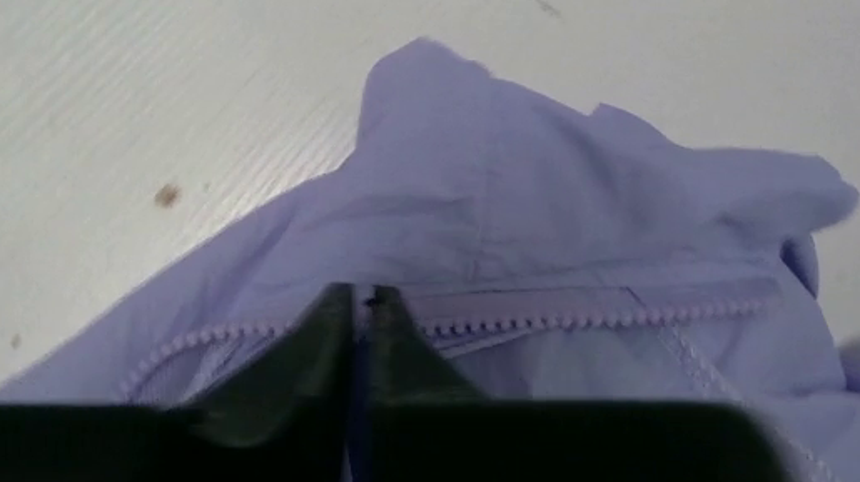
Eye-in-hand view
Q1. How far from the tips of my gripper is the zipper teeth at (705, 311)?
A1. 95 millimeters

